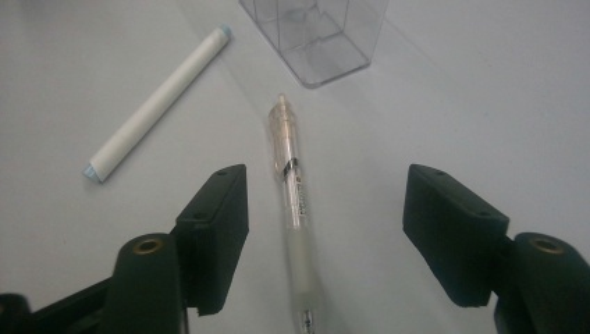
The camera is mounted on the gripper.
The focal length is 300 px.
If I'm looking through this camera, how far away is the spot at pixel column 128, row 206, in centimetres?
16.9 centimetres
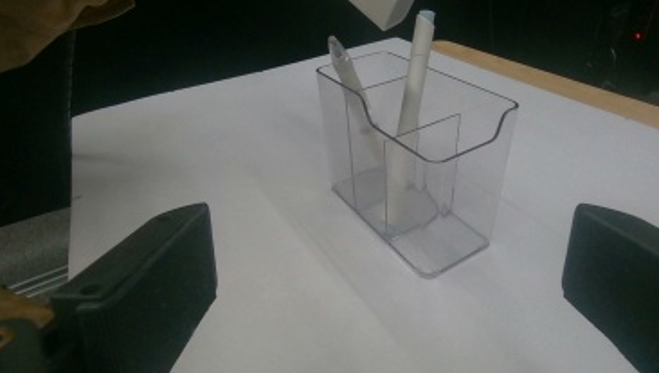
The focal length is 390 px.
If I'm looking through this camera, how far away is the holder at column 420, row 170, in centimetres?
19.9 centimetres
